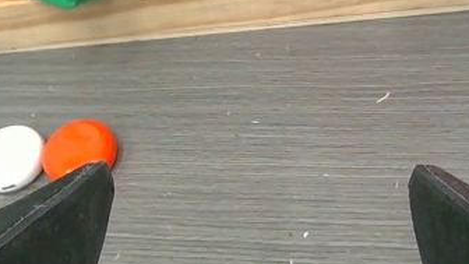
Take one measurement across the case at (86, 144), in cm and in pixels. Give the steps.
Actual size ≈ 4.9 cm
Opposite edges: (42, 154), (116, 139)
Size in the image = √((116 − 42)² + (154 − 139)²) = 76 px
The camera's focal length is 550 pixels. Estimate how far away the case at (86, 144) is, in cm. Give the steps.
Depth = focal length × actual size ÷ size in the image = 550 × 4.9 ÷ 76 = 35.5 cm
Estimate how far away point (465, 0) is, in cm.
40.1
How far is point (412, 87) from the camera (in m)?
0.371
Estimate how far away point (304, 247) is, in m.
0.311
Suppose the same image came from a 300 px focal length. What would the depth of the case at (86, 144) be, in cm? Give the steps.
Depth = focal length × actual size ÷ size in the image = 300 × 4.9 ÷ 76 = 19.3 cm
